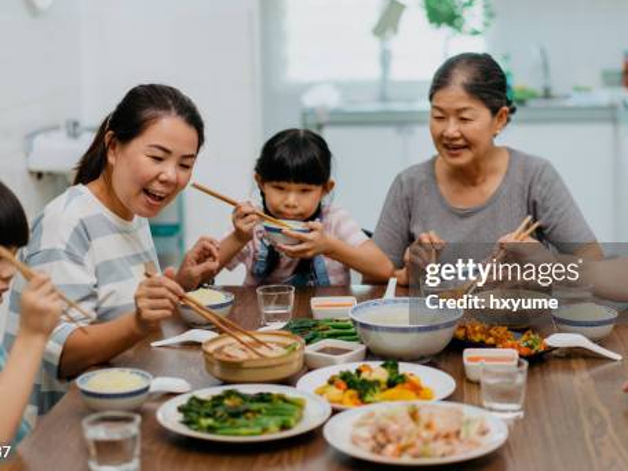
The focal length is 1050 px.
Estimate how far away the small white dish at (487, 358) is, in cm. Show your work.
Edges: (462, 358), (519, 358)
Physical span ≈ 10.2 cm
Span in the image = 519 - 462 = 57 px
Distance from the camera = focal length · physical span / span in the image = 1050 · 10.2 / 57 = 187.9 cm
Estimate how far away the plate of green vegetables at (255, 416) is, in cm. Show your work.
Edges: (156, 413), (331, 413)
Physical span ≈ 26.7 cm
Span in the image = 331 - 156 = 175 px
Distance from the camera = focal length · physical span / span in the image = 1050 · 26.7 / 175 = 160.2 cm
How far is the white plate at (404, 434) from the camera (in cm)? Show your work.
Edges: (323, 433), (509, 433)
Physical span ≈ 27.0 cm
Span in the image = 509 - 323 = 186 px
Distance from the camera = focal length · physical span / span in the image = 1050 · 27.0 / 186 = 152.4 cm
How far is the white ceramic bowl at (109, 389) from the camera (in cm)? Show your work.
Edges: (75, 385), (151, 385)
Physical span ≈ 12.0 cm
Span in the image = 151 - 75 = 76 px
Distance from the camera = focal length · physical span / span in the image = 1050 · 12.0 / 76 = 165.8 cm
